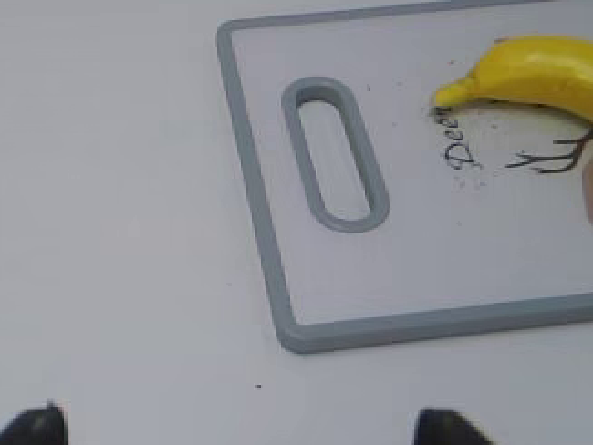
How much farther away does the spot at pixel column 351, row 143 sit than the spot at pixel column 305, row 442? A rough figure will do. Say it as you would aloud.
Answer: eleven centimetres
Give me the range from the camera to the spot at pixel column 531, row 363. A rough figure will do. Say it as you would aloud.
Answer: forty centimetres
Which is nearer to us in this shot, the spot at pixel column 104, row 33 or the spot at pixel column 218, row 188?
Answer: the spot at pixel column 218, row 188
Report the point-to-point distance between the spot at pixel column 351, row 143 and the spot at pixel column 305, row 442. A rough figure will do. Say it as you would aloud.
Answer: seventeen centimetres
Work out how far the spot at pixel column 218, row 188 is from the spot at pixel column 301, row 314. A rough figure will do. Say it as you would aloud.
Answer: nine centimetres
Tell me the distance between the camera and the spot at pixel column 301, row 314. A rough figure will do. Say it as you would aloud.
Answer: forty centimetres
How far away from the viewer does the spot at pixel column 252, row 279 sit? A rough figure will do. Say it as you would aloud.
Answer: forty-two centimetres
